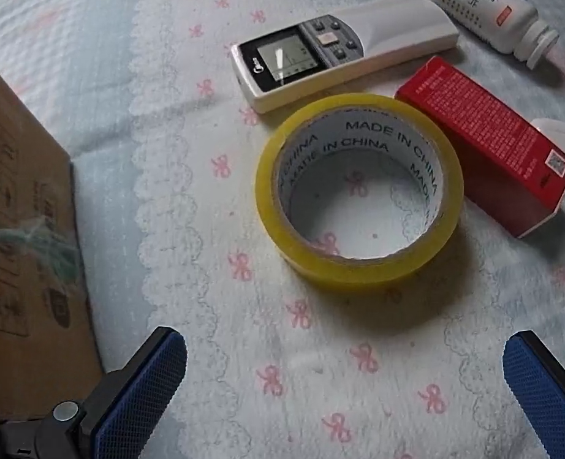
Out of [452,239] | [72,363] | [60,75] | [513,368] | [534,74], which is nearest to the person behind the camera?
[513,368]

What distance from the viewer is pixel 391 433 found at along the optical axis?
0.15m

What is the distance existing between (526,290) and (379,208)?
9.4 centimetres

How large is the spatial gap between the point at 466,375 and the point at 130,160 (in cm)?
23.2

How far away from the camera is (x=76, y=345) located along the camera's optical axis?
0.17 meters

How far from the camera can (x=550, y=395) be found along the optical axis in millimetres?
66

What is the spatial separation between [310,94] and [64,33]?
0.910 ft

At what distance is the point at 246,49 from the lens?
0.758 feet

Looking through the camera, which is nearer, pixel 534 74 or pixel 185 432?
pixel 185 432

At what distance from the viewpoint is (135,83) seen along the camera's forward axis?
0.25 metres

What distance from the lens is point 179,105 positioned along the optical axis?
239 mm

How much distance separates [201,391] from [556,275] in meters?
0.20

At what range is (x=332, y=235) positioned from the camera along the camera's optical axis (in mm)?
194

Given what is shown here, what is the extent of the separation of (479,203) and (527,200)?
32 mm

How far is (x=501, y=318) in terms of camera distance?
0.548ft

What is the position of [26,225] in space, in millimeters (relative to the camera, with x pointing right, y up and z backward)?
(-130, 2, -157)

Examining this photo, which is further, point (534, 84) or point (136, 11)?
point (136, 11)

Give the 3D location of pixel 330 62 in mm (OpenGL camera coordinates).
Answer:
(28, 106, -222)

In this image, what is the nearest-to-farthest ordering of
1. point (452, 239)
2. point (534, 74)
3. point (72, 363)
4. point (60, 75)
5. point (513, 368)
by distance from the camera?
point (513, 368) < point (72, 363) < point (452, 239) < point (534, 74) < point (60, 75)

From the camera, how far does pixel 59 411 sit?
7.2 cm

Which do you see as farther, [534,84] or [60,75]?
[60,75]

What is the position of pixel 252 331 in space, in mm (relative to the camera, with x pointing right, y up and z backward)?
(-16, -51, -183)

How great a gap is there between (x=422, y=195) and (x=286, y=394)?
127mm
